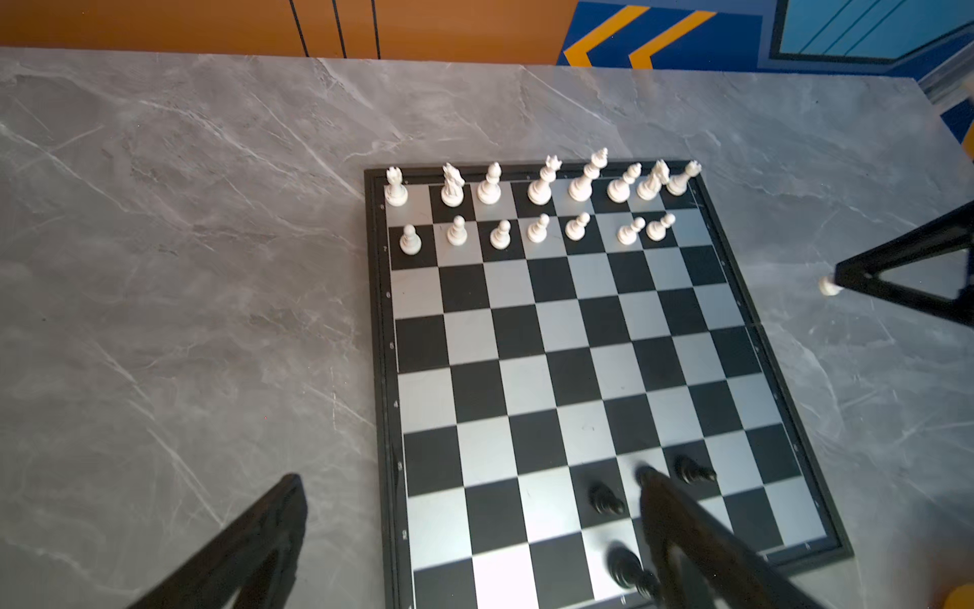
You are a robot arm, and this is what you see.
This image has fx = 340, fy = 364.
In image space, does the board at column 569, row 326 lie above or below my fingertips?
above
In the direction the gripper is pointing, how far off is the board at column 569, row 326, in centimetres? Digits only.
16.4
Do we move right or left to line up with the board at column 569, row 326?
right
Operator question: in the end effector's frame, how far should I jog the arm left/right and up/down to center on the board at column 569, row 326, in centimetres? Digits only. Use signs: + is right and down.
7.5, 4.8
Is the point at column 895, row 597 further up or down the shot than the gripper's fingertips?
down
